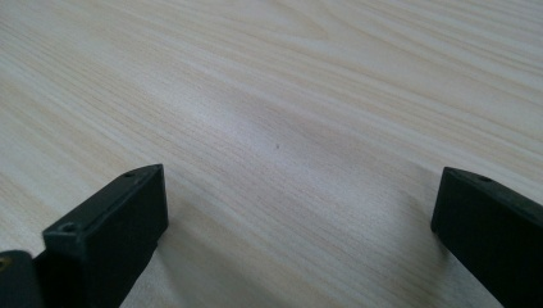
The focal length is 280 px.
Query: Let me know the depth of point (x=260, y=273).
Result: 92 mm.
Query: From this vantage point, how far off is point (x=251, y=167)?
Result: 109 mm.
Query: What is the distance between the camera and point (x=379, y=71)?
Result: 130 mm.
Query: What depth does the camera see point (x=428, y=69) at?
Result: 131 mm.
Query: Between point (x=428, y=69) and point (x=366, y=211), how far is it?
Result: 78 mm.
